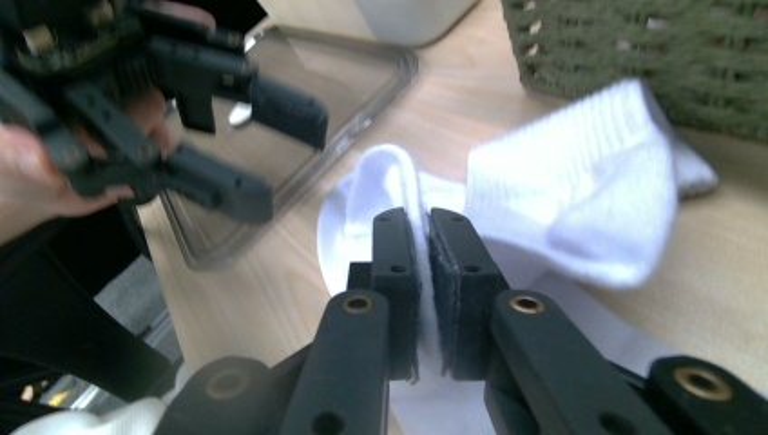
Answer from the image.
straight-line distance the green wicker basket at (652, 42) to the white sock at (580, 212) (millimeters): 76
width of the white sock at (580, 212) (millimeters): 58
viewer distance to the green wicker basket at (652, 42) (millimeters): 138
